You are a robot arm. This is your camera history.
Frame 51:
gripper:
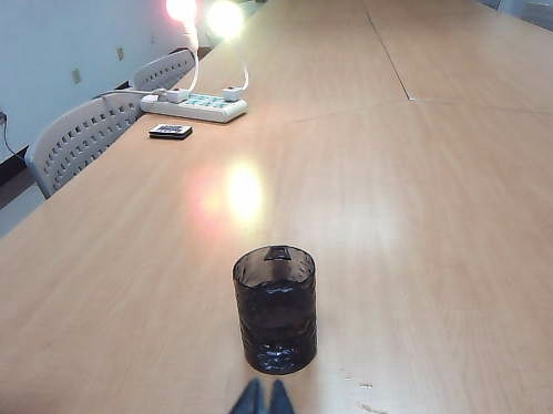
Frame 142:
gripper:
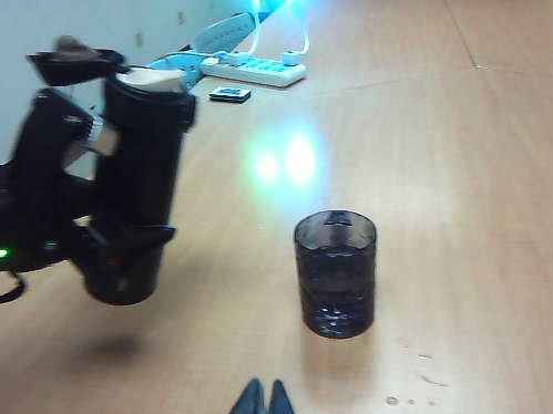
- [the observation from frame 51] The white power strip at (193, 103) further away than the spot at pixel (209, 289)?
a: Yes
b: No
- a
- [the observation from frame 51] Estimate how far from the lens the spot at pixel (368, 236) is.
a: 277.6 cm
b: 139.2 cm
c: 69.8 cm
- c
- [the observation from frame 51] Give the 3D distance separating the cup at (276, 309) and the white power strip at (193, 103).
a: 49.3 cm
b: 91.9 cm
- b
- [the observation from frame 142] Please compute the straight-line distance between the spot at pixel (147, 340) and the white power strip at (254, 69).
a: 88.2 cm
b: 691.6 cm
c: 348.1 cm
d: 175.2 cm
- a
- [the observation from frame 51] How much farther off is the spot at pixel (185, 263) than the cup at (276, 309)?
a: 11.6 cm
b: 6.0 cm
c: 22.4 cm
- c
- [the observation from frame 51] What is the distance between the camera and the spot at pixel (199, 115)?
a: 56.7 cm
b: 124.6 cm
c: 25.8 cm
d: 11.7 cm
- b
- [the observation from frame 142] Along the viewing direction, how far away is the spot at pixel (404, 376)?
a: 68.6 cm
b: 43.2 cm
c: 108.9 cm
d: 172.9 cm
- b
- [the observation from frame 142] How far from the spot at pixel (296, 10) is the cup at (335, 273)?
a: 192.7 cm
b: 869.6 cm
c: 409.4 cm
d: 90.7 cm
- a
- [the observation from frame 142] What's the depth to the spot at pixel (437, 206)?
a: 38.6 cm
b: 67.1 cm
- b
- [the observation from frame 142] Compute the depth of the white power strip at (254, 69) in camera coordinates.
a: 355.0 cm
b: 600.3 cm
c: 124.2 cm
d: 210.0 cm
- c
